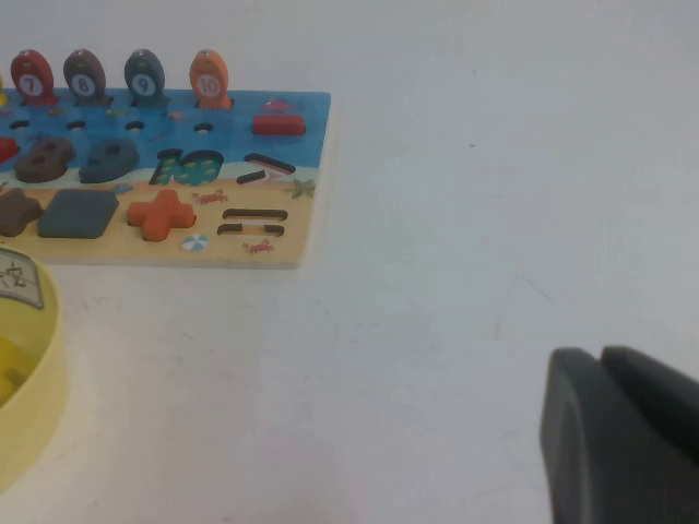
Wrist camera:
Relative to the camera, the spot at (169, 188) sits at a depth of 37.9 cm.
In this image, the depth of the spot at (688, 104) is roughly 43.3 cm.
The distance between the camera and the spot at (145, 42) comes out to 53.5 cm.
